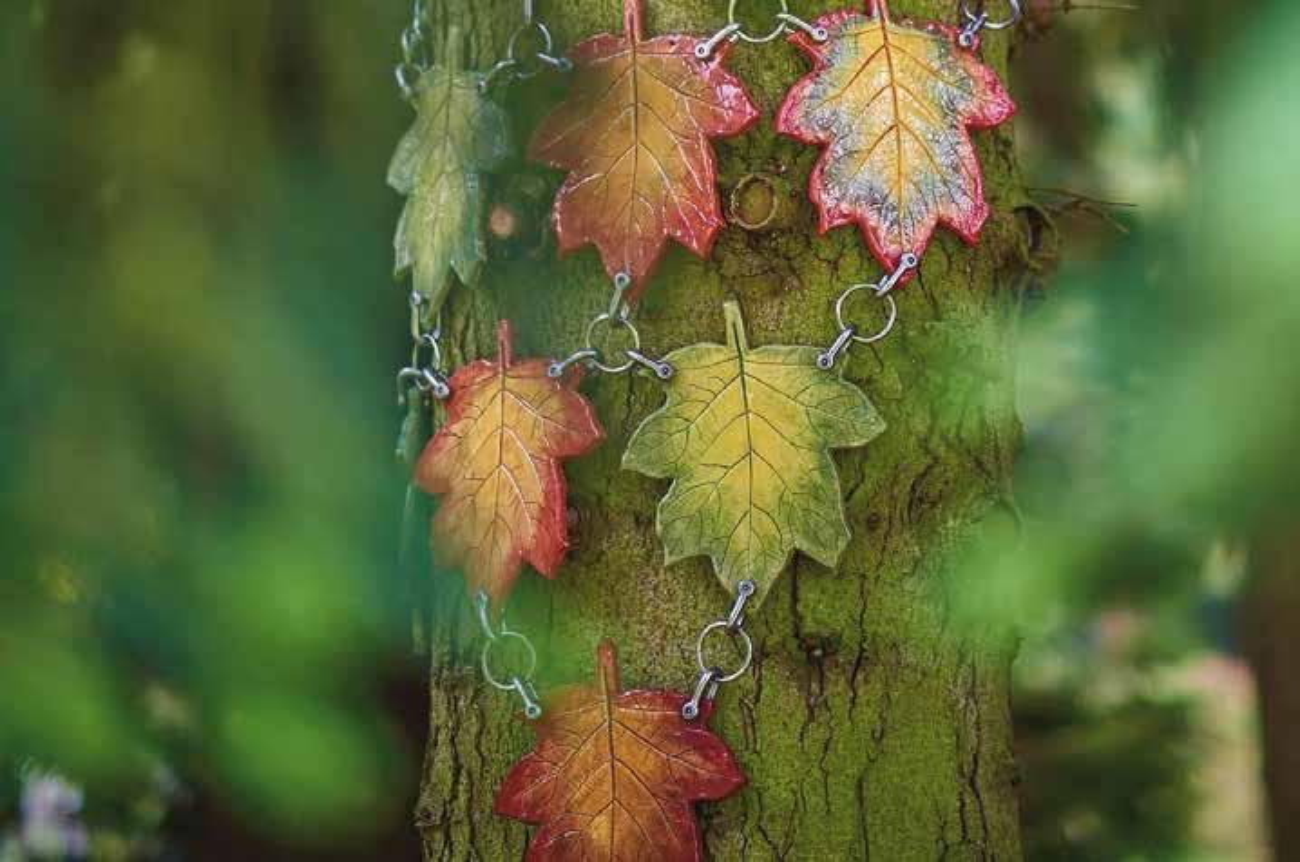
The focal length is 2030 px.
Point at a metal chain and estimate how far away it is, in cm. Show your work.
Pixel: (712, 670)
Opposite edges: (690, 719), (752, 582)
Apparent size = √((752 − 690)² + (719 − 582)²) = 150 px
True size ≈ 6.2 cm
Depth = focal length × true size / apparent size = 2030 × 6.2 / 150 = 83.9 cm
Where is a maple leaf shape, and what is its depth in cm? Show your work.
Pixel: (750, 455)
Opposite edges: (739, 310), (757, 600)
Apparent size = √((757 − 739)² + (600 − 310)²) = 291 px
True size ≈ 11.9 cm
Depth = focal length × true size / apparent size = 2030 × 11.9 / 291 = 83.0 cm
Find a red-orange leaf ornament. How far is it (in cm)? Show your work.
Pixel: (506, 469)
Opposite edges: (495, 603), (509, 325)
Apparent size = √((509 − 495)² + (603 − 325)²) = 278 px
True size ≈ 11.8 cm
Depth = focal length × true size / apparent size = 2030 × 11.8 / 278 = 86.2 cm
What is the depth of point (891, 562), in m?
0.850
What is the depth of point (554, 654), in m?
0.867
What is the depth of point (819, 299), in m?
0.852
